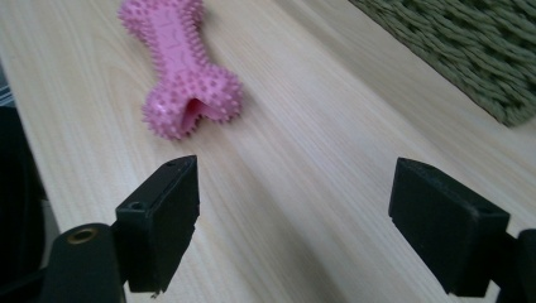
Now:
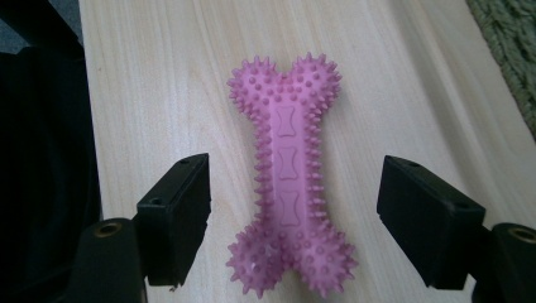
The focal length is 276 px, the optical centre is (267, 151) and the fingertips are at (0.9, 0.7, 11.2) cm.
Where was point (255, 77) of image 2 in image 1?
[135, 0]
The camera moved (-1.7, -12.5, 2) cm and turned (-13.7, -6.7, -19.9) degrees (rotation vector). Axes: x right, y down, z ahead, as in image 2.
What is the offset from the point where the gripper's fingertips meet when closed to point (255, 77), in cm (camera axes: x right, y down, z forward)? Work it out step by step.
Same point in image 1: (135, 0)
Lens distortion: small
Corrected for the turn = (135, 0) rotated by (13.7, 6.7, 19.9) degrees = (230, -130)
Disparity in y = -130 - 77 = -207 px
Pixels from centre = -130 - 151 = -281 px
Depth = (focal length * move down - pixels from centre * move ahead) / disparity = (276 * (-12.5) - (-281) * 2) / (-207) = (-3450 - (-562)) / (-207) = -2888 / (-207) = 14.0 cm
Right of the camera = (x - centre x) * depth / focal length = (255 - 267) * 14.0 / 276 = -0.6 cm
Down from the camera = (y - centre y) * depth / focal length = (77 - 151) * 14.0 / 276 = -3.8 cm
From the fingertips = (right, down, depth) - fingertips = (-0.6, -3.8, 14.0) - (0.9, 0.7, 11.2) = (-1.5, -4.5, 2.8) cm
Between the fingers? no
